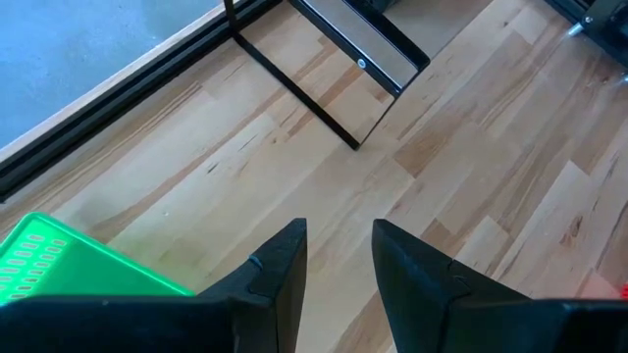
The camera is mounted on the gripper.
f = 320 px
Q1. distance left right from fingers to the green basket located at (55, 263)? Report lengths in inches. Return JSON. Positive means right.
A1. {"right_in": -9.7}

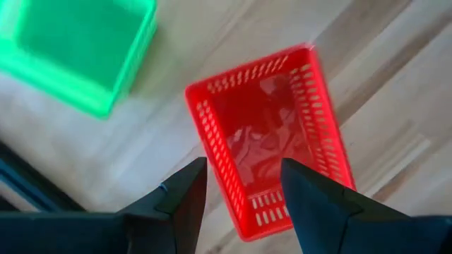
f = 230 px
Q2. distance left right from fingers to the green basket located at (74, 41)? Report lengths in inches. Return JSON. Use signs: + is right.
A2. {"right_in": -6.8}

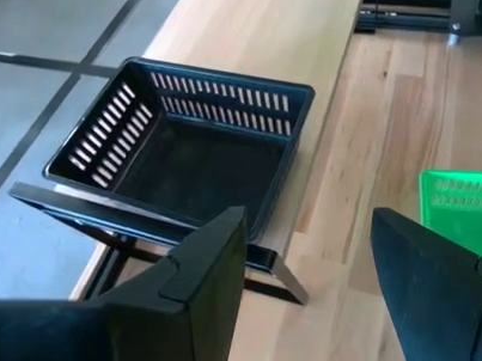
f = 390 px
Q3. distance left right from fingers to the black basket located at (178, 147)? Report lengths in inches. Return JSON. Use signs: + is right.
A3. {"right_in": -3.7}

